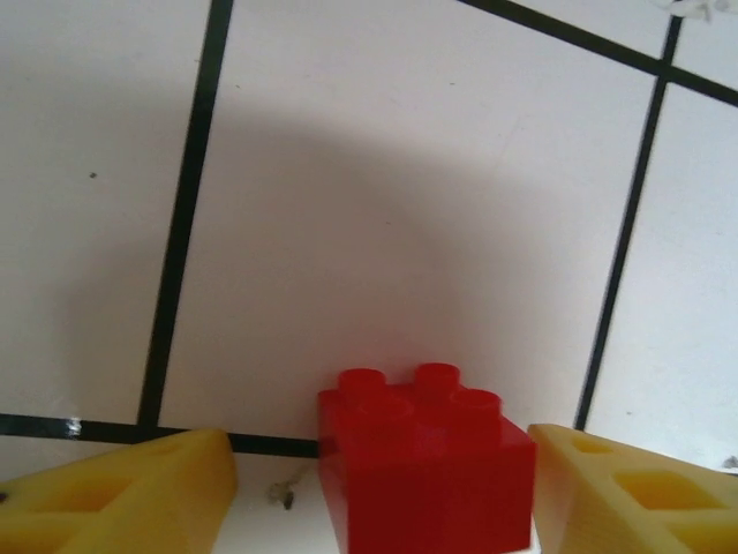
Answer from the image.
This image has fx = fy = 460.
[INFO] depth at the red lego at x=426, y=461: 70 millimeters.
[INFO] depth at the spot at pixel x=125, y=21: 79 millimeters.
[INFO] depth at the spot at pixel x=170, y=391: 88 millimeters.
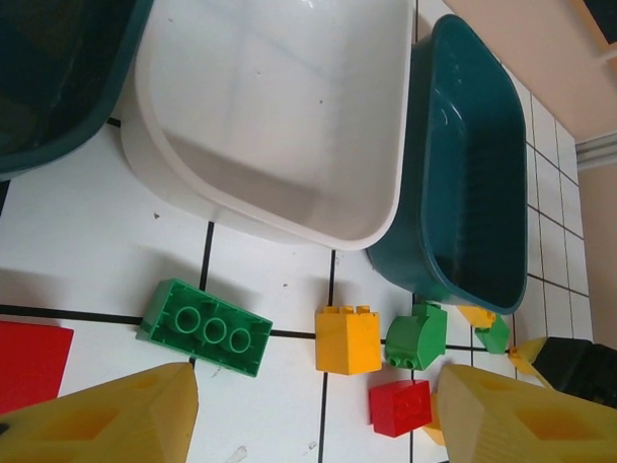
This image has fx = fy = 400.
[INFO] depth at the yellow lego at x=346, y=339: 254 millimeters.
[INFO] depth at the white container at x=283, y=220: 191 millimeters.
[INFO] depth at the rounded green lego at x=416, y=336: 304 millimeters.
